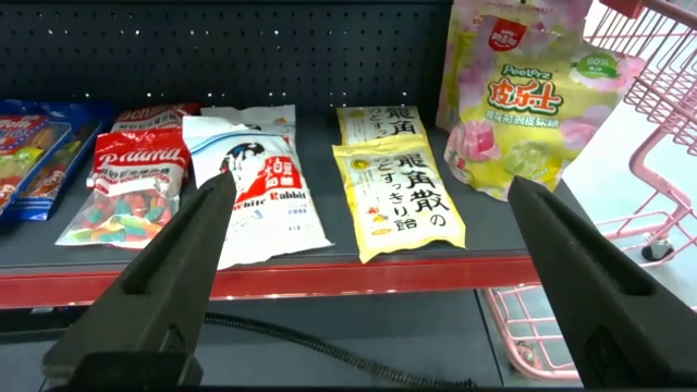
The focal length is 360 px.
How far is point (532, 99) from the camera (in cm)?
36.4
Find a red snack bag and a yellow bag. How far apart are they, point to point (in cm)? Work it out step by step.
Red snack bag: pixel (142, 157), depth ~ 41.7 cm
Yellow bag: pixel (405, 213), depth ~ 38.5 cm
Gap across the image ~ 30.7 cm
Depth gap = 41.7 - 38.5 = 3.2 cm
Total distance = sqrt(gap across the image**2 + depth gap**2) = sqrt(30.7**2 + 3.2**2) = 30.9 cm
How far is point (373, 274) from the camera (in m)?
0.366
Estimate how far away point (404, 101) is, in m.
0.540
